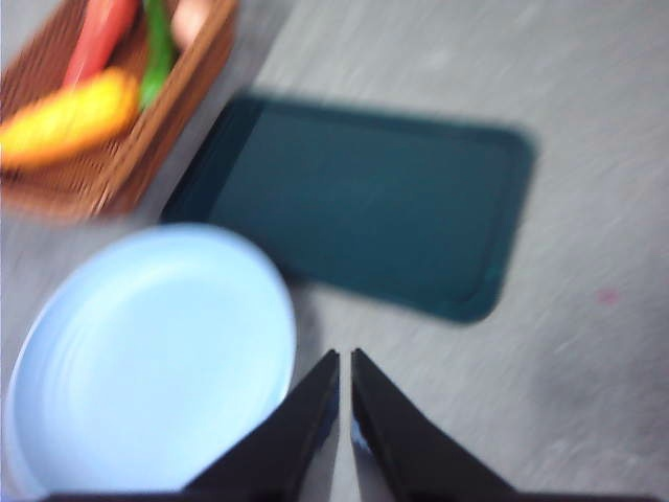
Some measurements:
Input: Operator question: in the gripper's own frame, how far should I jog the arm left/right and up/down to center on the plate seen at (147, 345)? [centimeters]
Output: The in-plane displacement from the gripper axis to the plate seen at (147, 345) amounts to 14.1 cm to the left and 11.6 cm down.
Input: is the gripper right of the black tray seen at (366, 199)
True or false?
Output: false
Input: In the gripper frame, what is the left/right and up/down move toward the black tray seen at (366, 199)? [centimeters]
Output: Go 1.8 cm to the right and 2.2 cm down.
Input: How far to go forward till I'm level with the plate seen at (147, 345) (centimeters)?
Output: About 19.0 cm along the axis.
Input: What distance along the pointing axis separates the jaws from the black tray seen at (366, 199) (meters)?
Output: Roughly 0.244 m ahead of the tips.
